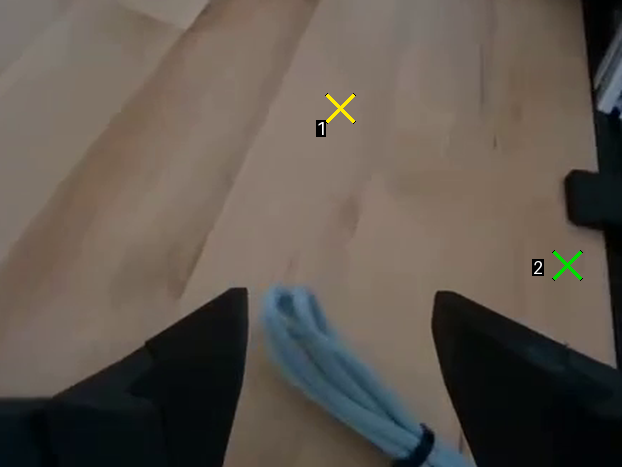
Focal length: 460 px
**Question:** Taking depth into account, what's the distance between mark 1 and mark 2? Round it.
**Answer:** approx. 11 cm

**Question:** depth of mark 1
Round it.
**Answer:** approx. 19 cm

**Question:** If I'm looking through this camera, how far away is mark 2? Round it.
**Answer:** approx. 18 cm

